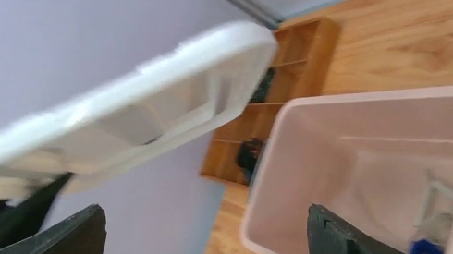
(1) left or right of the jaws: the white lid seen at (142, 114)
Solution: It's left for the white lid seen at (142, 114).
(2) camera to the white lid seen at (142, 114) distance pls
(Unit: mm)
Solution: Its depth is about 256 millimeters.
